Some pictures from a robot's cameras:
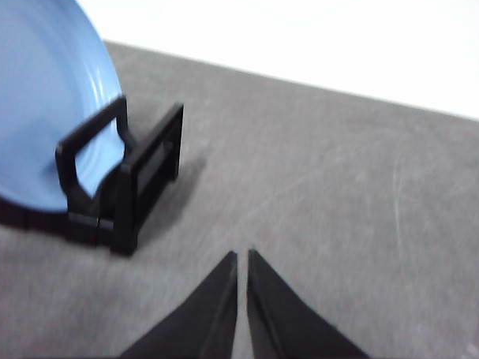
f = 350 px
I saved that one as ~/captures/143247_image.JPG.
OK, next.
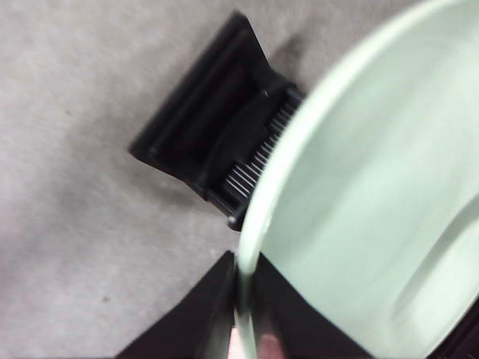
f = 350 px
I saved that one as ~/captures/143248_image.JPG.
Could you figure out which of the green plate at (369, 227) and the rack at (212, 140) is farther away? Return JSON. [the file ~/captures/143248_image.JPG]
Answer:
{"value": "rack"}
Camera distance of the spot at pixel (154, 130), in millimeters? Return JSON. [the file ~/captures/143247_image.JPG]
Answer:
{"value_mm": 277}
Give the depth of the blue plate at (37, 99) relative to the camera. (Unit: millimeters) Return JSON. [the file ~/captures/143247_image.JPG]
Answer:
{"value_mm": 296}
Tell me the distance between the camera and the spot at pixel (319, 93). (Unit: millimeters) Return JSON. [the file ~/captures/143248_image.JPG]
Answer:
{"value_mm": 113}
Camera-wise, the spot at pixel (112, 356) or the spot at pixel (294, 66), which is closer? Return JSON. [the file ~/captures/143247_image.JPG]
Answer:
{"value": "spot at pixel (112, 356)"}
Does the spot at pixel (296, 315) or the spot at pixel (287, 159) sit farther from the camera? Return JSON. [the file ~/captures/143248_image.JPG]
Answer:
{"value": "spot at pixel (287, 159)"}
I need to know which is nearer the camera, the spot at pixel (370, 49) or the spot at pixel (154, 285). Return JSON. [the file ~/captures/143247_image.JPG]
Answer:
{"value": "spot at pixel (154, 285)"}
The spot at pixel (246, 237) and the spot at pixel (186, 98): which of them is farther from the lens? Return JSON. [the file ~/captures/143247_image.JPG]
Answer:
{"value": "spot at pixel (186, 98)"}
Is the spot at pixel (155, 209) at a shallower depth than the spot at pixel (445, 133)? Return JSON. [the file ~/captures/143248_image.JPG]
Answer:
{"value": false}
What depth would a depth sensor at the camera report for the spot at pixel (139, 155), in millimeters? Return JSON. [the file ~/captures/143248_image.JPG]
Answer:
{"value_mm": 231}
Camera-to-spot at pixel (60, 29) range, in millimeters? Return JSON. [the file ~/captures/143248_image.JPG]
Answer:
{"value_mm": 365}
